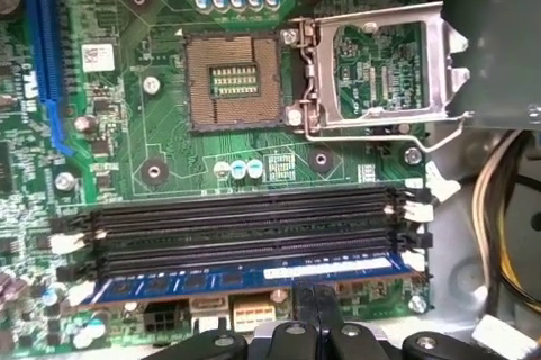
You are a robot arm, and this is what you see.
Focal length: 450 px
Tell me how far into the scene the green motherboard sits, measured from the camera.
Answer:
around 7.8 in
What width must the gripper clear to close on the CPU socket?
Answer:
around 1.6 in
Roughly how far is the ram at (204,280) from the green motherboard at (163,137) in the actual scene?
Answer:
around 2.6 in
